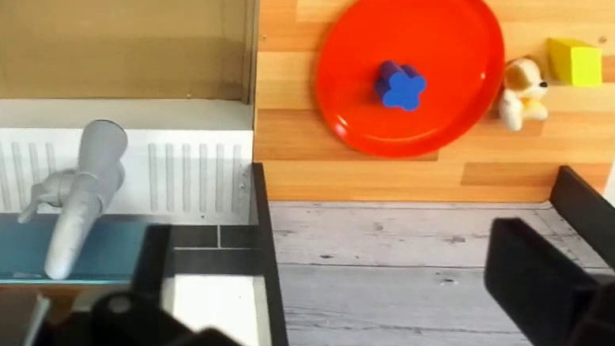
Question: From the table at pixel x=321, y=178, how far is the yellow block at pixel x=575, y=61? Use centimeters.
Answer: Approximately 27.3 centimeters.

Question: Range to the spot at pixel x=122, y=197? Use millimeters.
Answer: The depth is 624 millimeters.

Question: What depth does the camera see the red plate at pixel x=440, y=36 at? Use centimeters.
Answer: Close to 59.0 centimeters.

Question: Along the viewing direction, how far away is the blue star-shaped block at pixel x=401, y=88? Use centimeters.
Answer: Roughly 56.8 centimeters.

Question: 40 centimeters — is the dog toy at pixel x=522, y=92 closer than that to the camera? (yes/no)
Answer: No

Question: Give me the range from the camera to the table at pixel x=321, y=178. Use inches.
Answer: Depth: 25.6 inches.

